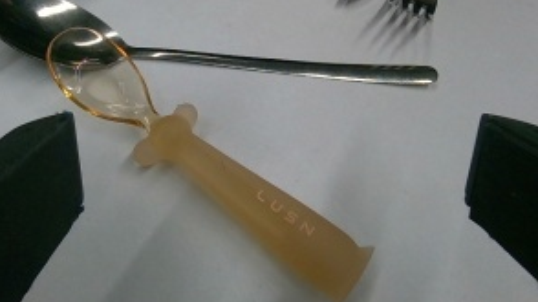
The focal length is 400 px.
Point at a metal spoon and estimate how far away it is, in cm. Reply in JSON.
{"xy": [28, 13], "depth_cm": 14.9}
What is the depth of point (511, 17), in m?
0.216
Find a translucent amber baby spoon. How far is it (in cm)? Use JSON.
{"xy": [101, 83], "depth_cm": 15.6}
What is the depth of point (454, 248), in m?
0.133
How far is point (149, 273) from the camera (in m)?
0.117
